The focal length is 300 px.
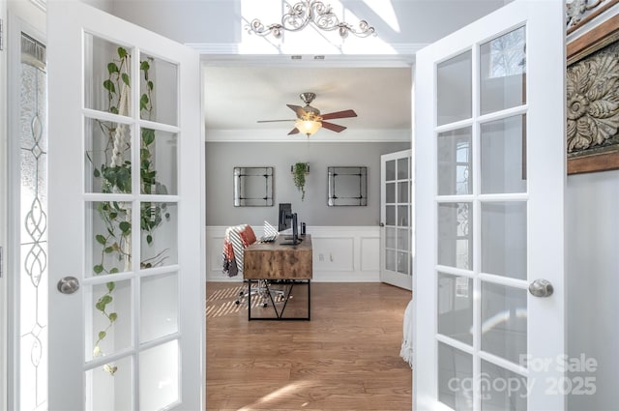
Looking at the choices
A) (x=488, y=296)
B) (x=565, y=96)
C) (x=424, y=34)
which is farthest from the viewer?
(x=424, y=34)

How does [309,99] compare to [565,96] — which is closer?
[565,96]

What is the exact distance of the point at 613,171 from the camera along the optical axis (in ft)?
3.69

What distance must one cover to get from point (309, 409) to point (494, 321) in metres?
1.20

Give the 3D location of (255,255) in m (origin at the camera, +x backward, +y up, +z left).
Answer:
(-3.06, -0.51, 0.55)

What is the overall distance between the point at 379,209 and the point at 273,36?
3850mm

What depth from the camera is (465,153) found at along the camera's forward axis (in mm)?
1350

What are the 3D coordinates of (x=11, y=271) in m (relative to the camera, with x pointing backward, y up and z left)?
(-1.13, -0.25, 1.12)

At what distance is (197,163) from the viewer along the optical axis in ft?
4.97

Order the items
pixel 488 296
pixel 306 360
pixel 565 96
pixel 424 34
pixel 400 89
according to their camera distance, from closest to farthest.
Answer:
pixel 565 96 → pixel 488 296 → pixel 424 34 → pixel 306 360 → pixel 400 89

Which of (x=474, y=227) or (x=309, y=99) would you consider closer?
(x=474, y=227)

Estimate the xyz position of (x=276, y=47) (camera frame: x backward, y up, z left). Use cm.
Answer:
(-159, 83, 18)

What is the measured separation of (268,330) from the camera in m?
2.97

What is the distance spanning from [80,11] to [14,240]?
3.01 feet

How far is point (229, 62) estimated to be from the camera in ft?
5.35

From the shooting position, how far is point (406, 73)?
2.93 m

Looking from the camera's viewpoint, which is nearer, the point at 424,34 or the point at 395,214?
the point at 424,34

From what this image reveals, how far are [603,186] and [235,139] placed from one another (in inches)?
182

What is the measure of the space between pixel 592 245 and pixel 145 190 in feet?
6.27

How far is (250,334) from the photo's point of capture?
2879mm

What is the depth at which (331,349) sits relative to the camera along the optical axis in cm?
254

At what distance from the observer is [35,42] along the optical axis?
4.12 ft

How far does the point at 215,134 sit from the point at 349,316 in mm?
3543
